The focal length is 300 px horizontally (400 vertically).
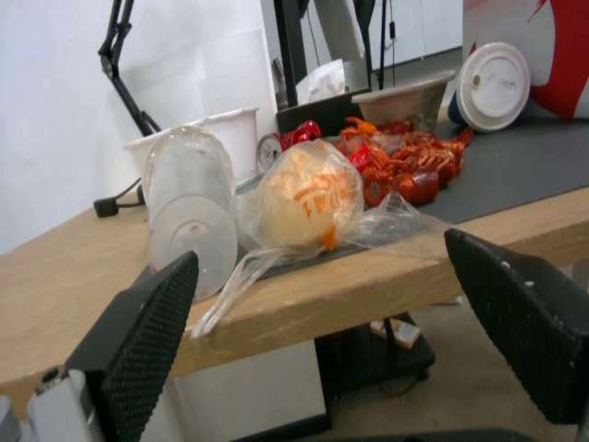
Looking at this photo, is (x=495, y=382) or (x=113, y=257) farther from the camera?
(x=495, y=382)

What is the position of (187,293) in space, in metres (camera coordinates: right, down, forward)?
(-0.039, 0.018, 0.107)

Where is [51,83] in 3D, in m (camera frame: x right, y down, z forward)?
(-0.612, -0.269, 0.730)

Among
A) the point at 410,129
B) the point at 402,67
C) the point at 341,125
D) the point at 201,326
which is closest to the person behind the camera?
the point at 201,326

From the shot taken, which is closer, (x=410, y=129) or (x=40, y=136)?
(x=410, y=129)

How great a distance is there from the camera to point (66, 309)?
0.24 metres

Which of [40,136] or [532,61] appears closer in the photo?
[532,61]

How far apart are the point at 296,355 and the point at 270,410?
6.84 inches

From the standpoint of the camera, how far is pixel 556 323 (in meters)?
0.07

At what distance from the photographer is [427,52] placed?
2.47 metres

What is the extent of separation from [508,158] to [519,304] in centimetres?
26.6

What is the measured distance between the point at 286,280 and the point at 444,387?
1.07m

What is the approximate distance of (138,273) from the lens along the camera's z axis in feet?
0.90

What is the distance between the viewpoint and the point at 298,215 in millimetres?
193

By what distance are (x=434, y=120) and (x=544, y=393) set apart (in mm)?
482

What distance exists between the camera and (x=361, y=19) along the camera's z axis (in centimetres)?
124.3

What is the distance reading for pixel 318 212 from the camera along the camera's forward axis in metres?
0.19

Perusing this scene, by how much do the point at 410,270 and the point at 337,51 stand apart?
1.43 m

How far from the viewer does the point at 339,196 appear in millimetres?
198

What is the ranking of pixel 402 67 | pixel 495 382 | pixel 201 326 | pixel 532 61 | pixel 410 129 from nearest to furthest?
pixel 201 326, pixel 532 61, pixel 410 129, pixel 495 382, pixel 402 67

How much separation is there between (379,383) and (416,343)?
0.594 ft

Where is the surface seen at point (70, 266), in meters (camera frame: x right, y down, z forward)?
(-0.265, 0.034, 0.346)

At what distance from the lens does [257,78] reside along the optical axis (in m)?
0.72
